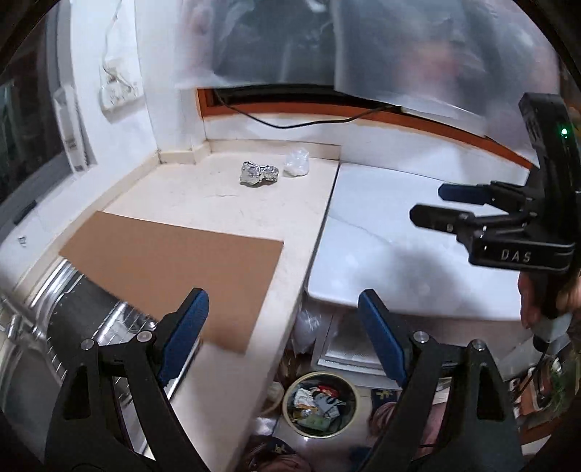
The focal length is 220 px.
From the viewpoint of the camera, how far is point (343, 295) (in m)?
0.268

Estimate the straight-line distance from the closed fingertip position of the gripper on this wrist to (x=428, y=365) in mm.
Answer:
91

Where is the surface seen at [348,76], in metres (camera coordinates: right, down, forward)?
(0.115, -0.277, 0.333)

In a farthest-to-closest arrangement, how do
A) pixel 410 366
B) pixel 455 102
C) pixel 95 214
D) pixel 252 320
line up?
pixel 95 214, pixel 455 102, pixel 252 320, pixel 410 366

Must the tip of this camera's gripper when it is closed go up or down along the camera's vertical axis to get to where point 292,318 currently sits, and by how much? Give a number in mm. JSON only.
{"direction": "down", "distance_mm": 70}

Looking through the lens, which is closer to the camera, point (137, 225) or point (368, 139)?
point (137, 225)

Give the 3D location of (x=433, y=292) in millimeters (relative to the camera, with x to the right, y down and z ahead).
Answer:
(204, 88, 256)

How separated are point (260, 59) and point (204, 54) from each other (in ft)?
0.468

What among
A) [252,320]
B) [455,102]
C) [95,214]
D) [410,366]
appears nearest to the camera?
[410,366]

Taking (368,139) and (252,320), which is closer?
(252,320)

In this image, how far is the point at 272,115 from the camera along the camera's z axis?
0.530 metres

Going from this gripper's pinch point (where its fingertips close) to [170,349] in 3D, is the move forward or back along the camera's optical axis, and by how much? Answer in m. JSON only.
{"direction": "back", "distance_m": 0.061}

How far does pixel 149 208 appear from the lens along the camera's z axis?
436 mm

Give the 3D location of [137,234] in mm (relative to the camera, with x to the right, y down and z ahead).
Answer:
(-277, 9, 360)

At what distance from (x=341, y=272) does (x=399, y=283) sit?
3.32 inches

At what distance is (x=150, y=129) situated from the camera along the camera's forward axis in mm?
581

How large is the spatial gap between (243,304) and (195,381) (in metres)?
0.107

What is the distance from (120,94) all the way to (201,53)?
0.881 ft

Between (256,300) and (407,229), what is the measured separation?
0.274m

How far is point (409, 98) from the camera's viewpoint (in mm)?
336

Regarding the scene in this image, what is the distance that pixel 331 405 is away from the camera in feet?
1.974

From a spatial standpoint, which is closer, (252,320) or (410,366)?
(410,366)

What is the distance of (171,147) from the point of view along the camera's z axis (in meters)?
0.610

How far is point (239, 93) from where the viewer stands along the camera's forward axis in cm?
52.4

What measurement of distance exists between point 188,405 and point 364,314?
0.199 meters

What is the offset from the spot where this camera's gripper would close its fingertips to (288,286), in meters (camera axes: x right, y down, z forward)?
(0.003, 0.036, 0.143)

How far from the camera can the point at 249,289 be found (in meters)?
0.264
